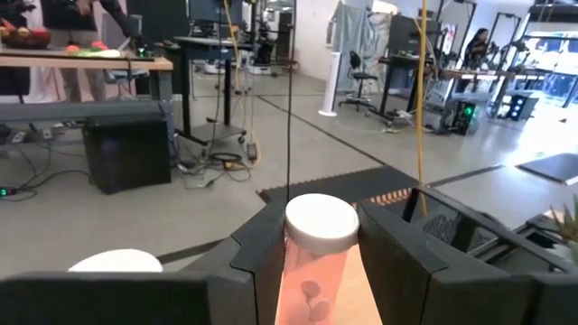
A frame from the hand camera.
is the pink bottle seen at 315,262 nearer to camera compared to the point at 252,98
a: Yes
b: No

a

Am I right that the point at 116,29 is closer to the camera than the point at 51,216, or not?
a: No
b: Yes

a

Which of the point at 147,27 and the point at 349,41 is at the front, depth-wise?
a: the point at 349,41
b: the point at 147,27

b

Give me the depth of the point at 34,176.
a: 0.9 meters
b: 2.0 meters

b

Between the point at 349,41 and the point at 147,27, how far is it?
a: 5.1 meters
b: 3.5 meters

b

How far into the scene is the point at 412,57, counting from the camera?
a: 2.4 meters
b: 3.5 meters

b

